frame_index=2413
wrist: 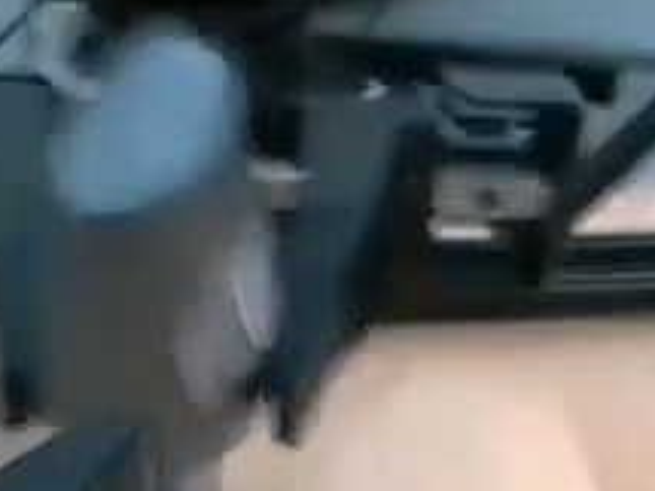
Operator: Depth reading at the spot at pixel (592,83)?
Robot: 83.7 centimetres
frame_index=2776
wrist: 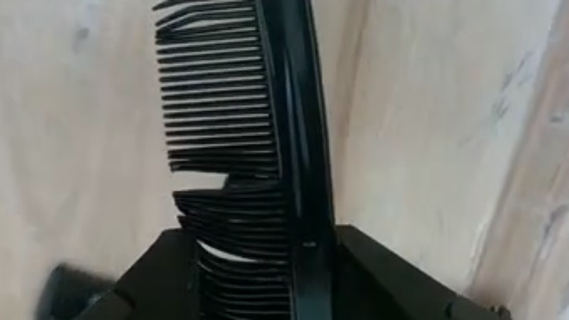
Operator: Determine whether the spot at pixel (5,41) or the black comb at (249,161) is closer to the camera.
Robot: The black comb at (249,161)
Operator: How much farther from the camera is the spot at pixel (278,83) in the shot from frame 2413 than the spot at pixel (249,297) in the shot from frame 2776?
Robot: 13.6 centimetres
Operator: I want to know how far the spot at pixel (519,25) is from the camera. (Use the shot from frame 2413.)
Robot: 89.4 centimetres
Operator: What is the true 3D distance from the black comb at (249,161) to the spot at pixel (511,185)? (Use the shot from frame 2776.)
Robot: 8.6 centimetres
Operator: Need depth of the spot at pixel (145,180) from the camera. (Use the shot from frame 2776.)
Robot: 14.6 centimetres
